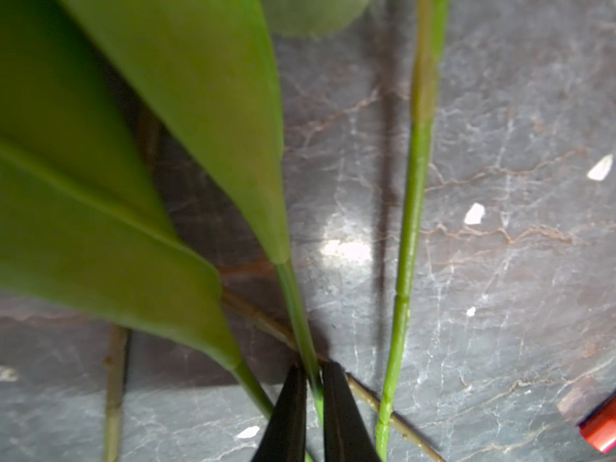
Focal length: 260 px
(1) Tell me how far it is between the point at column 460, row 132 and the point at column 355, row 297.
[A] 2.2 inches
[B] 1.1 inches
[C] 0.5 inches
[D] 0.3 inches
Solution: A
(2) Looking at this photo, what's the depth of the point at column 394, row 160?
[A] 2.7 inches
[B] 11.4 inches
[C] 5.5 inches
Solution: A
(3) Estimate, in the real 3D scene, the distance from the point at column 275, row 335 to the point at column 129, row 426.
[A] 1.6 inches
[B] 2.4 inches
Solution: B
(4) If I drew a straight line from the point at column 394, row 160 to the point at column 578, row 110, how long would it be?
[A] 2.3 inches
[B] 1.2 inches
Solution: A
